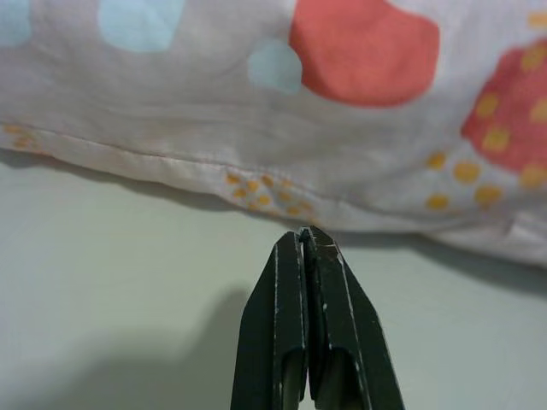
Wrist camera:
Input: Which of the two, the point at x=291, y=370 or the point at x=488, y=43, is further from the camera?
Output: the point at x=488, y=43
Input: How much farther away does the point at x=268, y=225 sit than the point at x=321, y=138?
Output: 4.9 cm
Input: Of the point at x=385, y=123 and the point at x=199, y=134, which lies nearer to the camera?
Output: the point at x=385, y=123
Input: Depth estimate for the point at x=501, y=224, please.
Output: 16.0 cm
